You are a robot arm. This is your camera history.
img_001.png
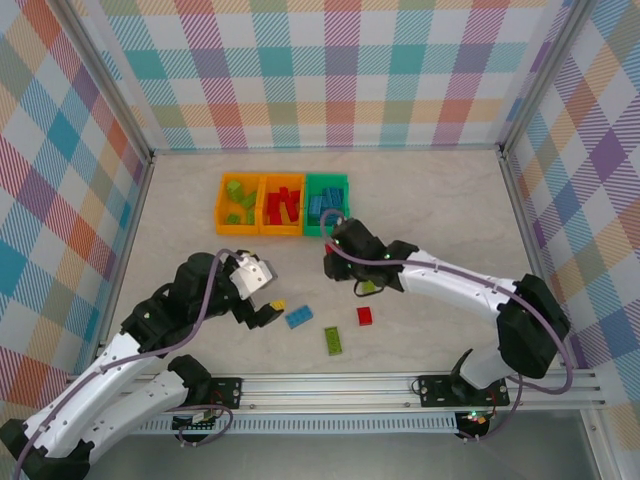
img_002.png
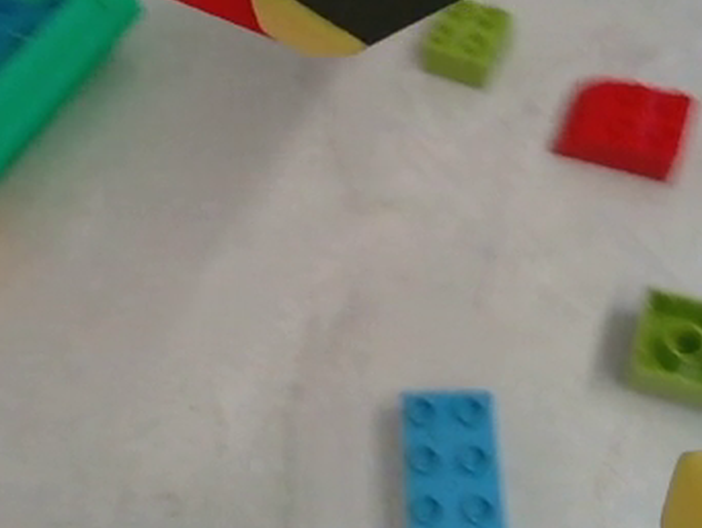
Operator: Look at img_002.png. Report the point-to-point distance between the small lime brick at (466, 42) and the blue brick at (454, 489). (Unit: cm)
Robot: Roughly 18.8 centimeters.
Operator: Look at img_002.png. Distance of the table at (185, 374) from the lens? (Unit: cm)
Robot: Roughly 32.3 centimeters.
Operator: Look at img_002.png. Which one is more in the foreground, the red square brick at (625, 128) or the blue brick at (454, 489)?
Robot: The blue brick.
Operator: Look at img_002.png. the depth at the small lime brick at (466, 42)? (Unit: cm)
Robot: Roughly 35.3 centimeters.
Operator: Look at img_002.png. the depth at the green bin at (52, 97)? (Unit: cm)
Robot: Roughly 34.9 centimeters.
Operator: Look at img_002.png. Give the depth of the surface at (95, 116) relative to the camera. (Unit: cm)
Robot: Roughly 38.3 centimeters.
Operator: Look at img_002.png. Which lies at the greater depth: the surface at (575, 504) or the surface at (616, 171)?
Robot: The surface at (616, 171).
